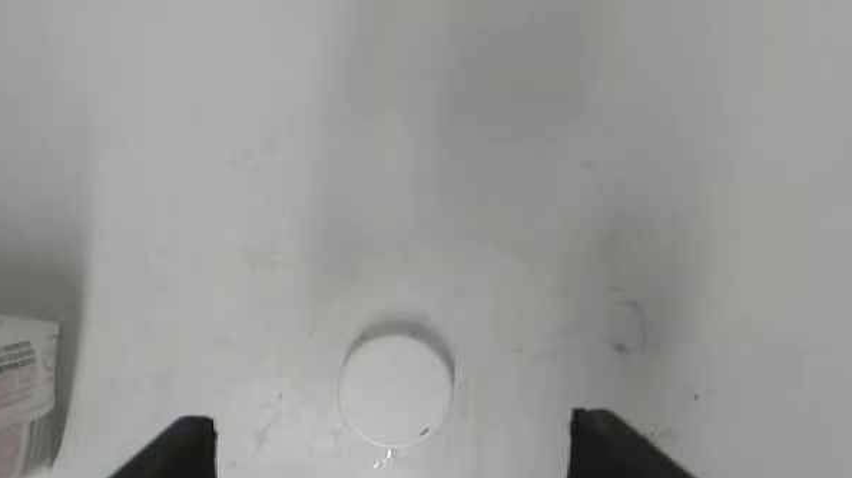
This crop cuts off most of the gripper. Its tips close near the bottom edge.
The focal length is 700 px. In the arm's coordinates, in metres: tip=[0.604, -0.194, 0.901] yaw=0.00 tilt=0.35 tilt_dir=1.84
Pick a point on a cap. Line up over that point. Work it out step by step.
Cap: at (395, 391)
Spot straight below the gripper: (418, 362)
Gap right in the picture ≈ -0.007 m
Gap up in the picture ≈ -0.009 m
Picture right, in the arm's axes = (cos(yaw), sin(yaw)) = (cos(0.00), sin(0.00)) = (1.000, 0.000)
Picture up, in the arm's axes = (-sin(yaw), cos(yaw)) = (0.000, 1.000)
Move = gap right · picture right + gap up · picture up = -0.007 · (1.000, 0.000) + (-0.009) · (0.000, 1.000) = (-0.007, -0.009) m
New position = tip + move = (0.604, -0.194) + (-0.007, -0.009) = (0.597, -0.203) m
Length of the move = √((-0.007)² + (-0.009)²) = 0.011 m
Lined up before the move (within 0.02 m)? 0.011 < 0.02, so yes
